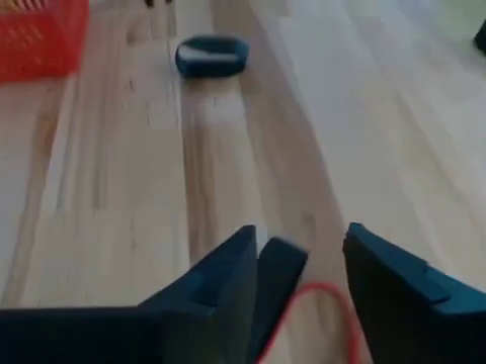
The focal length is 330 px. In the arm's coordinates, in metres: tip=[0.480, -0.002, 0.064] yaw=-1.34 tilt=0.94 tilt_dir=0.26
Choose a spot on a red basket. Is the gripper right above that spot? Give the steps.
Red basket: pixel (14, 39)
Going straight down, the gripper lands at: (300, 291)
Error right in the picture ≈ -0.194 m
Error up in the picture ≈ 0.165 m
Picture right, in the arm's axes = (cos(yaw), sin(yaw)) = (cos(-1.34), sin(-1.34)) = (0.229, -0.973)
Picture up, in the arm's axes = (-sin(yaw), cos(yaw)) = (0.973, 0.229)
Move = error right * picture right + error up * picture up = -0.194 * (0.229, -0.973) + 0.165 * (0.973, 0.229) = (0.116, 0.227) m
Goal = tip + move = (0.480, -0.002) + (0.116, 0.227) = (0.596, 0.225) m
Distance to move = sqrt(0.116^2 + 0.227^2) = 0.255 m
Lined up (within 0.02 m)? 0.255 >= 0.02, so no
